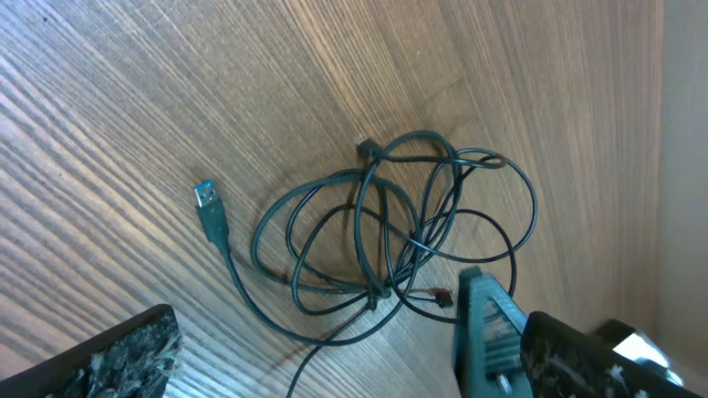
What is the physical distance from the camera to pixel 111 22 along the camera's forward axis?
16.7 centimetres

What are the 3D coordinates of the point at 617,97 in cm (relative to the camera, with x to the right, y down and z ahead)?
(30.0, -11.7, 40.5)

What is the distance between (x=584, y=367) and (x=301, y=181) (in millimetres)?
197

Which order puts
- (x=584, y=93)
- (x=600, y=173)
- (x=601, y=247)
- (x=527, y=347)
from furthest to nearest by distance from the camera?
(x=601, y=247) → (x=600, y=173) → (x=584, y=93) → (x=527, y=347)

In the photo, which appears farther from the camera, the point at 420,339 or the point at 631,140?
the point at 631,140

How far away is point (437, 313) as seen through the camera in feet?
1.21

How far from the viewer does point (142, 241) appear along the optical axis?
205 mm

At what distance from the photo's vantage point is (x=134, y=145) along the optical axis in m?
0.19

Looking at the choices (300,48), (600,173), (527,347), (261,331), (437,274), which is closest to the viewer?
(527,347)

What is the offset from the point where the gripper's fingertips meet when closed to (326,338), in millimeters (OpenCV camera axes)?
(-23, 84, 208)

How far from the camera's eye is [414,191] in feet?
0.98

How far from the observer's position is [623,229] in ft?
1.74

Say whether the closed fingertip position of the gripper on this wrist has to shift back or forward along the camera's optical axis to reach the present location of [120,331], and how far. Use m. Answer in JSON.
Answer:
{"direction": "back", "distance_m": 0.021}

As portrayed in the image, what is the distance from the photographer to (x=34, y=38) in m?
0.16

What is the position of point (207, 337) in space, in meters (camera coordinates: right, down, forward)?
(-0.102, 0.095, 0.247)

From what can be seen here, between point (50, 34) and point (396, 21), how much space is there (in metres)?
0.19

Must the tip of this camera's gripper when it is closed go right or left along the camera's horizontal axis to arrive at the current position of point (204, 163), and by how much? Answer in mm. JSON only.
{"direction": "left", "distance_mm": 87}

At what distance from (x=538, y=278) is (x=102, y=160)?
0.47 meters

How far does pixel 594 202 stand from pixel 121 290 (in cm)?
51.6

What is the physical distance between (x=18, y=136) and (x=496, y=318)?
276 millimetres

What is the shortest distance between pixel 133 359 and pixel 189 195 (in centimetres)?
14.7

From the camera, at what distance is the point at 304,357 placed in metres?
0.30

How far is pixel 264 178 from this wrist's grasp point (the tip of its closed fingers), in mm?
153

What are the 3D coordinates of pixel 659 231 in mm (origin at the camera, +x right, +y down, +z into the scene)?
(523, 54, 607)

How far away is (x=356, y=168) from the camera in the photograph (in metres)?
0.26

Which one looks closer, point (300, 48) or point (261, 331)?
point (300, 48)

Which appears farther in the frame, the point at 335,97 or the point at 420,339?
the point at 420,339
